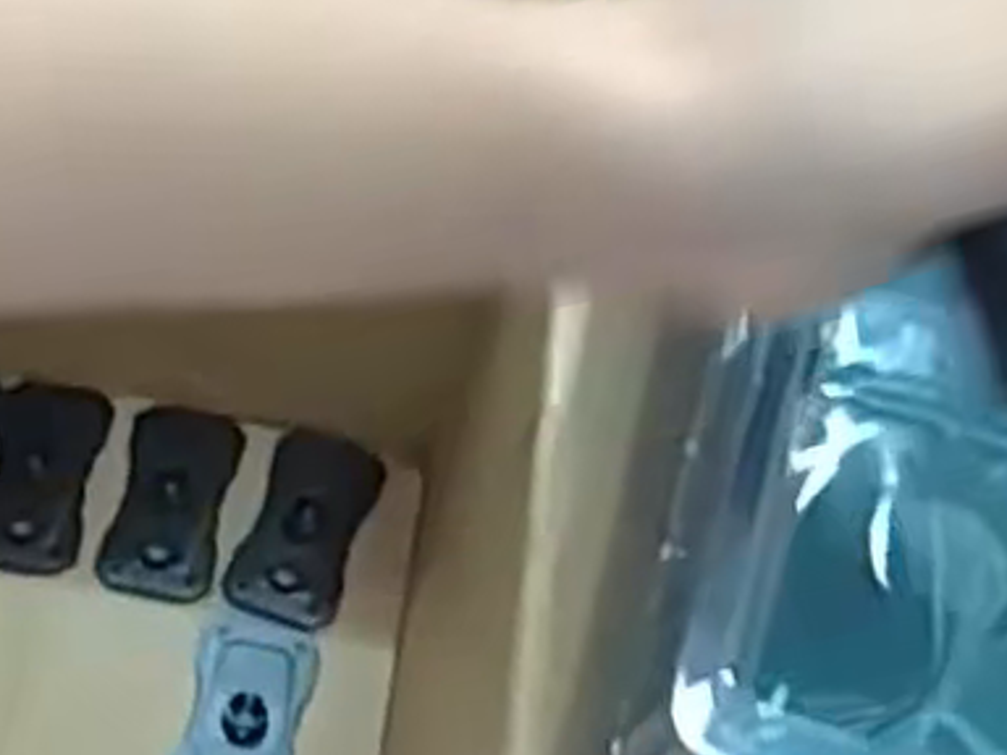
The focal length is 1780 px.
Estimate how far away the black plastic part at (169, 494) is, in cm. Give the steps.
Opposite edges: (191, 410), (146, 599)
Actual span ≈ 10.2 cm
Span in the image = √((191 − 146)² + (599 − 410)²) = 194 px
Distance = focal length × actual span / span in the image = 1780 × 10.2 / 194 = 93.6 cm
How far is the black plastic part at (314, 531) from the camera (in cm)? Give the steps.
Opposite edges: (335, 434), (268, 621)
Actual span ≈ 10.4 cm
Span in the image = √((335 − 268)² + (621 − 434)²) = 199 px
Distance = focal length × actual span / span in the image = 1780 × 10.4 / 199 = 93.0 cm
